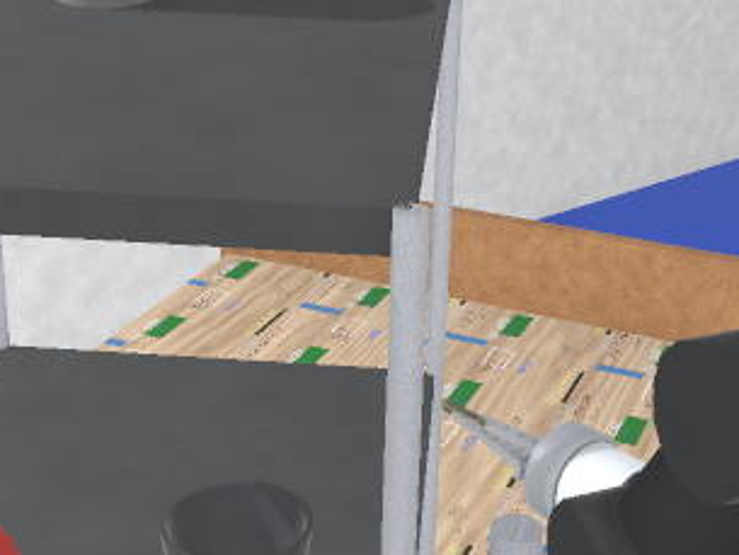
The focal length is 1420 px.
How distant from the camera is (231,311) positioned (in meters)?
1.778

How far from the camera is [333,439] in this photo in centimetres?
89.6

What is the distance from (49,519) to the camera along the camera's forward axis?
2.653ft

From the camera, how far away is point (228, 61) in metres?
0.629

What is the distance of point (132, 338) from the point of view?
1.703 metres
